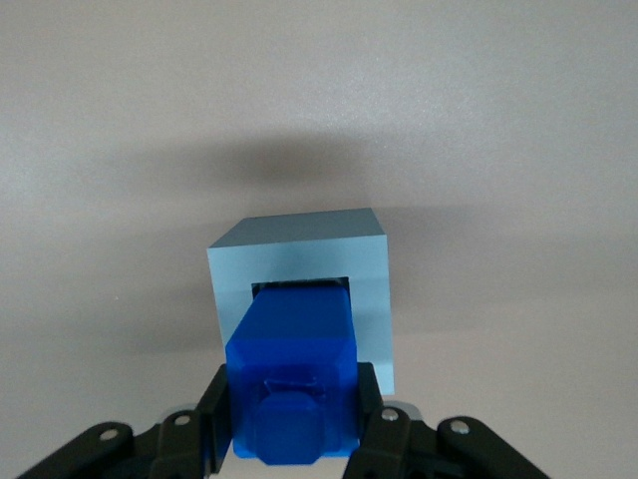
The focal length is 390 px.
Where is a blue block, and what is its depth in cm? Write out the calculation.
Pixel: (291, 349)
Edges: (229, 377), (356, 373)
Apparent size = √((356 - 229)² + (377 - 373)²) = 127 px
Actual size ≈ 4.4 cm
Depth = focal length · actual size / apparent size = 390 · 4.4 / 127 = 13.5 cm
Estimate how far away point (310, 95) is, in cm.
24.6
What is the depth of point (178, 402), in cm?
30.1
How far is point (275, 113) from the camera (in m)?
0.249
